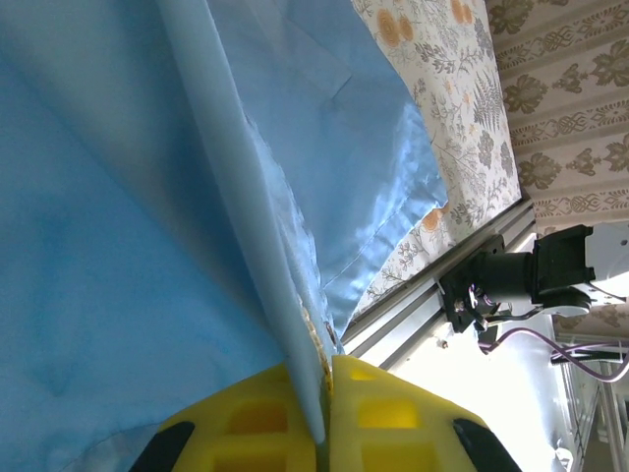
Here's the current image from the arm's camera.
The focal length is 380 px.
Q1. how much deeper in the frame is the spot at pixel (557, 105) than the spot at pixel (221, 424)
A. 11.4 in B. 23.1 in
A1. B. 23.1 in

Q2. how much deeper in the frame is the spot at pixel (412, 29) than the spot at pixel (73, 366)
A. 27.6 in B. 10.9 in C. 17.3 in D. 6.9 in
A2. B. 10.9 in

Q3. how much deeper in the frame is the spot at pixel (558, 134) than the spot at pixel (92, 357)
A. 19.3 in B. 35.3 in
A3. A. 19.3 in

